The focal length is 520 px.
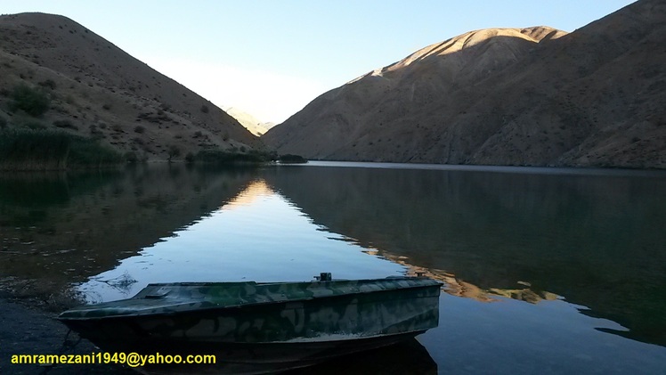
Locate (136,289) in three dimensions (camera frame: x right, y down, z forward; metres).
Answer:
(-4.66, 2.41, 12.26)

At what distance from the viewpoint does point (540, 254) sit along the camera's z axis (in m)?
18.4

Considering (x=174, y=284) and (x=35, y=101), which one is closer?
(x=174, y=284)

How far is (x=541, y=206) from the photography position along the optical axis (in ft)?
111

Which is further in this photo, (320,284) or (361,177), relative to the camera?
(361,177)

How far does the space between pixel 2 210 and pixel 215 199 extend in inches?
486

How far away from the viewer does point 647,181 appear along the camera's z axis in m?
61.4

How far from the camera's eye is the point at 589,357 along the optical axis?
916 centimetres

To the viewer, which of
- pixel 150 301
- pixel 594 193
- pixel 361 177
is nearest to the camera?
pixel 150 301

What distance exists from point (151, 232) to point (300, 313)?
1458 centimetres

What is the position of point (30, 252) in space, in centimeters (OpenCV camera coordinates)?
(-910, 196, 1556)

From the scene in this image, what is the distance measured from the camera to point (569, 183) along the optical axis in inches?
2237

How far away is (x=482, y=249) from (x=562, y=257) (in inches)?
106

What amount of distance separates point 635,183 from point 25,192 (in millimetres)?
57542

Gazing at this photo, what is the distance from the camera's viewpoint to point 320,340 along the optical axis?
7824mm

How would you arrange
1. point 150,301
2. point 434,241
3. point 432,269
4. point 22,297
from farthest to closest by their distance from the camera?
point 434,241 > point 432,269 > point 22,297 > point 150,301

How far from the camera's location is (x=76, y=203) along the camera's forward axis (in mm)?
28016

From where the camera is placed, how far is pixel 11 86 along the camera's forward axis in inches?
2879

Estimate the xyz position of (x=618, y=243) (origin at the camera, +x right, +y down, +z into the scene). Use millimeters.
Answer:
(11460, 2253, 20750)

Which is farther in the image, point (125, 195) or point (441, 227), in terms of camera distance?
point (125, 195)

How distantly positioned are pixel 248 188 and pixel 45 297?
3368 cm

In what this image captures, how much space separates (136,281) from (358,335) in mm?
7252

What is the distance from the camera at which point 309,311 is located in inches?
301
